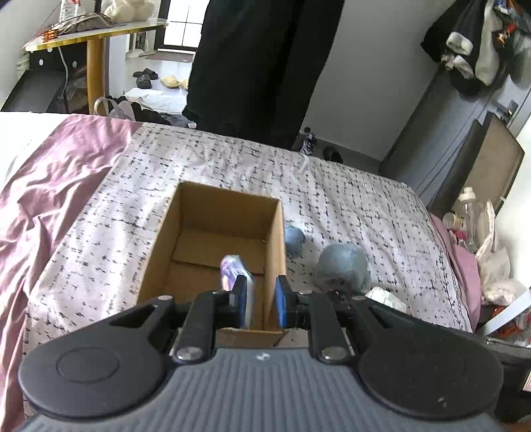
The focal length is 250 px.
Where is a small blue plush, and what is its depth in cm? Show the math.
Pixel: (294, 237)
Edge pixels: (294, 226), (296, 257)
Size in the image = √((296 - 294)² + (257 - 226)²) = 31 px
Real size ≈ 5.8 cm
Depth = focal length × real size / size in the image = 250 × 5.8 / 31 = 46.8 cm
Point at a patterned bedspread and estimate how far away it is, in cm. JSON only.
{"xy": [91, 278], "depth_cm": 29.6}
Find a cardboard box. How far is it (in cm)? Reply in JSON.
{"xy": [207, 224], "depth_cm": 39.8}
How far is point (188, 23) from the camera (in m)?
2.276
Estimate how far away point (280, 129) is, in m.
0.871
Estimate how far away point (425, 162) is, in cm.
126.2
